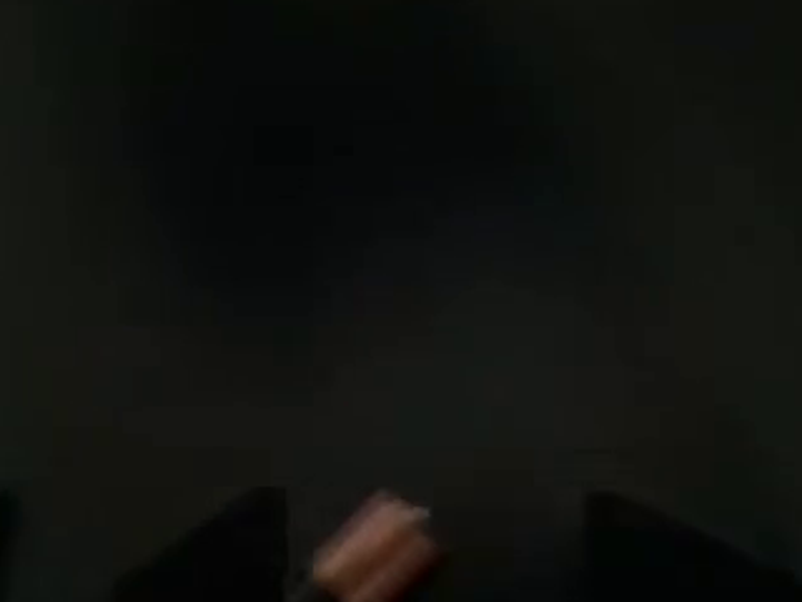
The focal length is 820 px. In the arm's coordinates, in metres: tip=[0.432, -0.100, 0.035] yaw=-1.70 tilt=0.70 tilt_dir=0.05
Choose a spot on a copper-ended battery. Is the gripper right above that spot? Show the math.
Copper-ended battery: pixel (367, 548)
Spot straight below the gripper: (444, 552)
Offset right in the image ≈ -0.012 m
Offset up in the image ≈ 0.000 m
Image right, in the arm's axes = (cos(yaw), sin(yaw)) = (cos(-1.70), sin(-1.70)) = (-0.129, -0.992)
Image up, in the arm's axes = (-sin(yaw), cos(yaw)) = (0.992, -0.129)
Move = offset right · image right + offset up · image up = -0.012 · (-0.129, -0.992) + 0.000 · (0.992, -0.129) = (0.002, 0.012) m
Goal = tip + move = (0.432, -0.100) + (0.002, 0.012) = (0.434, -0.088) m
Length of the move = √(0.002² + 0.012²) = 0.012 m
Lined up (within 0.02 m)? 0.012 < 0.02, so yes
